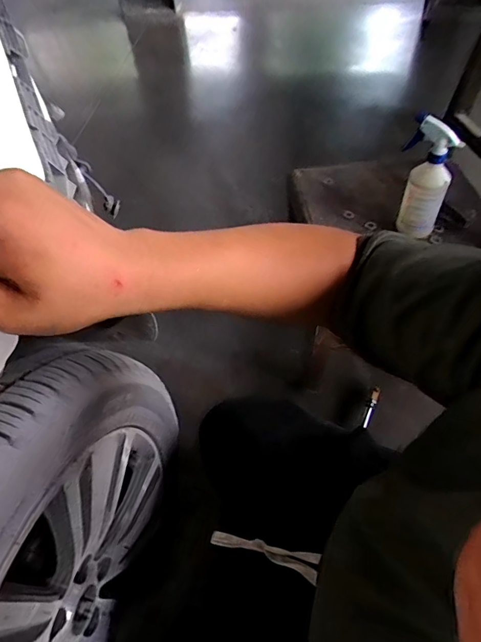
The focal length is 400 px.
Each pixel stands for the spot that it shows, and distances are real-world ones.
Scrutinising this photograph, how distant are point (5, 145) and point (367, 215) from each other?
77.9 cm

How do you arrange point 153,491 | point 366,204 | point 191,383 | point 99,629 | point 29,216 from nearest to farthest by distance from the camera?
point 29,216 < point 99,629 < point 153,491 < point 366,204 < point 191,383

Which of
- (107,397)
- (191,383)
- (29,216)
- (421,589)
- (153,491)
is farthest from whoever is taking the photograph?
(191,383)

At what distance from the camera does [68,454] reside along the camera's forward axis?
460 millimetres

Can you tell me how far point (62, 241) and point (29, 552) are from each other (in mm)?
502

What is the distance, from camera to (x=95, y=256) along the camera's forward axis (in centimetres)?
22.8

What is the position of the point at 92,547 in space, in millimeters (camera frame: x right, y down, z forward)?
(-216, 329, 586)

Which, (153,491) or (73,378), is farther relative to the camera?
(153,491)

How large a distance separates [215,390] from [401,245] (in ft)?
2.673

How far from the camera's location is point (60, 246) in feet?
0.681

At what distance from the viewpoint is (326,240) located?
1.187 ft

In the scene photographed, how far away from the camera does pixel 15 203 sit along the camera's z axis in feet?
0.635

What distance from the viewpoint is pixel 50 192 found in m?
0.216

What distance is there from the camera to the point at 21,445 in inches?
15.11

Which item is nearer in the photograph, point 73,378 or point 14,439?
point 14,439

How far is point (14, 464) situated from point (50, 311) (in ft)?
0.776

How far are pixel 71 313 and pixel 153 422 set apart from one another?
1.624 ft

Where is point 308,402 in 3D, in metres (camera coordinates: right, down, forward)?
(0.186, 0.224, 1.104)

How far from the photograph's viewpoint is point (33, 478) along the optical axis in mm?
396

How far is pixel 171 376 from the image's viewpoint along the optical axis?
3.441 ft

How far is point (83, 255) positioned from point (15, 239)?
0.036 m

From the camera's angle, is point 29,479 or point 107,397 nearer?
point 29,479

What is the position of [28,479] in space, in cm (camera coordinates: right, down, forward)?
(-20.6, 15.4, 39.0)
